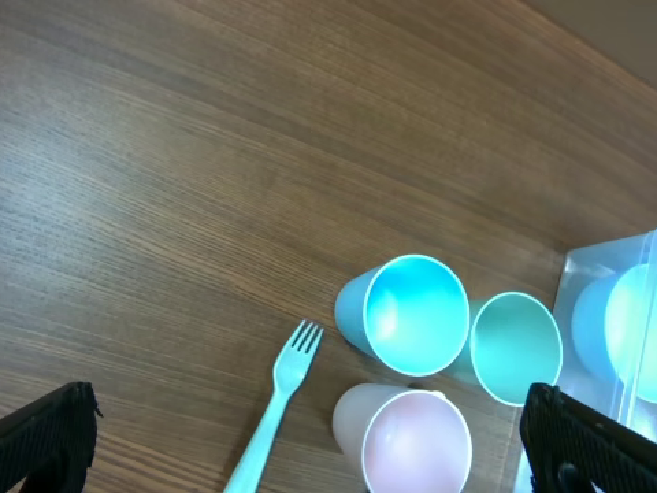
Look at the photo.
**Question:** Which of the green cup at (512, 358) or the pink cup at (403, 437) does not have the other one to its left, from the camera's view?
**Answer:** the pink cup

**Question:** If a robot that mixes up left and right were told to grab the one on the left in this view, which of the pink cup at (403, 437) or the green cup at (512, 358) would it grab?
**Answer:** the green cup

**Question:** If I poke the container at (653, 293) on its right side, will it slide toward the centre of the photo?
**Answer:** yes

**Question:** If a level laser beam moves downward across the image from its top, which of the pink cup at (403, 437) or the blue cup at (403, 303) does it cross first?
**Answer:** the blue cup

